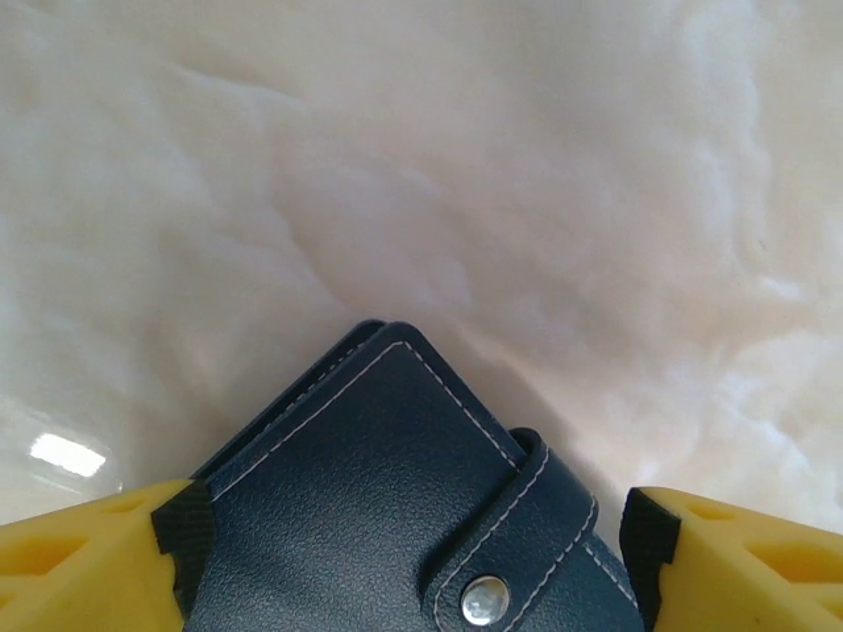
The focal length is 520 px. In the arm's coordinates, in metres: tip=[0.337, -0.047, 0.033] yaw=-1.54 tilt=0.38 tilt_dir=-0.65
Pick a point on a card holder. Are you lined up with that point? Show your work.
Card holder: at (378, 506)
Spot straight below the gripper: (409, 493)
Gap right in the picture ≈ -0.006 m
Gap up in the picture ≈ -0.002 m
Picture right, in the arm's axes = (cos(yaw), sin(yaw)) = (cos(-1.54), sin(-1.54)) = (0.031, -1.000)
Picture up, in the arm's axes = (-sin(yaw), cos(yaw)) = (1.000, 0.031)
Move = gap right · picture right + gap up · picture up = -0.006 · (0.031, -1.000) + (-0.002) · (1.000, 0.031) = (-0.002, 0.006) m
Goal = tip + move = (0.337, -0.047) + (-0.002, 0.006) = (0.335, -0.041) m
Length of the move = √((-0.002)² + 0.006²) = 0.006 m
Lined up (within 0.02 m)? 0.006 < 0.02, so yes
